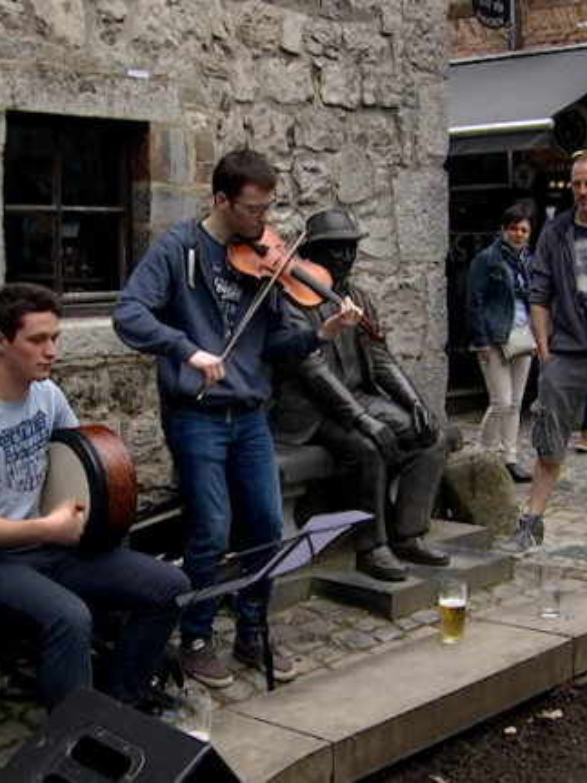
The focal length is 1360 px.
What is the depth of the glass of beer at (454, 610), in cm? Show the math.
Edges: (453, 578), (449, 644)
Physical span ≈ 23.5 cm
Span in pixels = √((453 - 449)² + (644 - 578)²) = 66 px
Distance = focal length × physical span / span in pixels = 1360 × 23.5 / 66 = 484.2 cm
